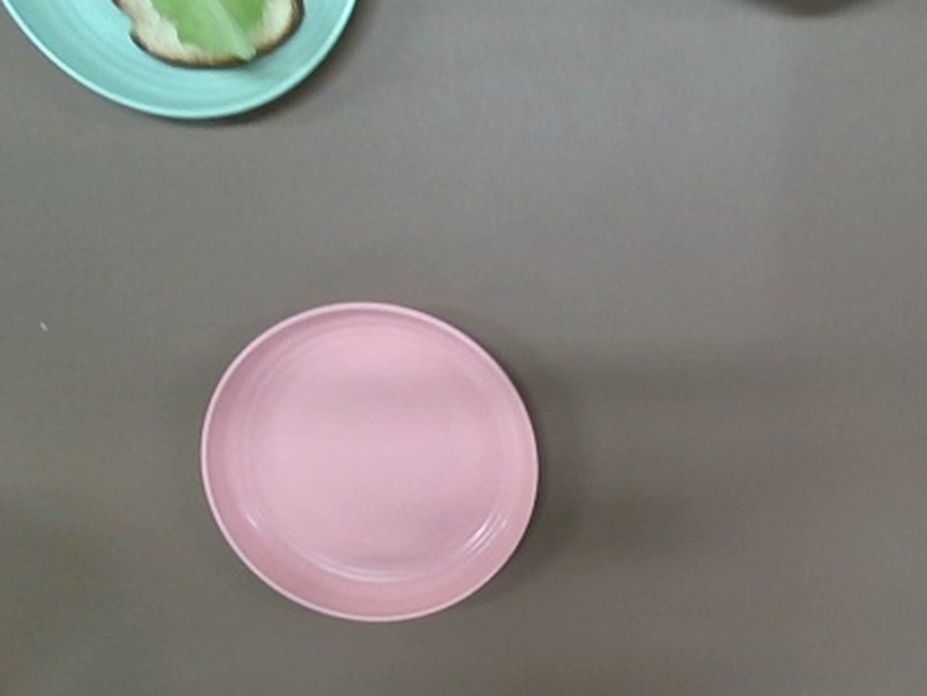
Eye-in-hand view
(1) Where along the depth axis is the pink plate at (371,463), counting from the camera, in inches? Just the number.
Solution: 21.3
